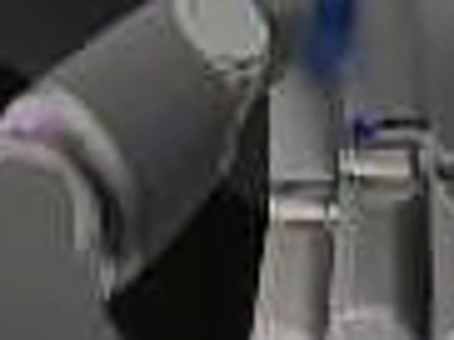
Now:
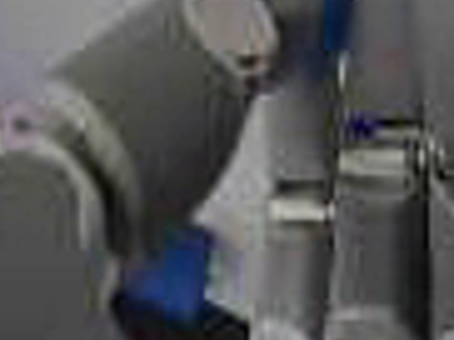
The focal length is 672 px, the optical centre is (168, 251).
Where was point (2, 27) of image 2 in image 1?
out of view
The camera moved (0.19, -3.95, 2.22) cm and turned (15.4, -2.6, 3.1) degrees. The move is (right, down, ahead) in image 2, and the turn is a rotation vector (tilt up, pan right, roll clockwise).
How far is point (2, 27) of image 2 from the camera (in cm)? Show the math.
Match in image 1: out of view, so can't triangulate
Estimated depth ≈ 21.7 cm
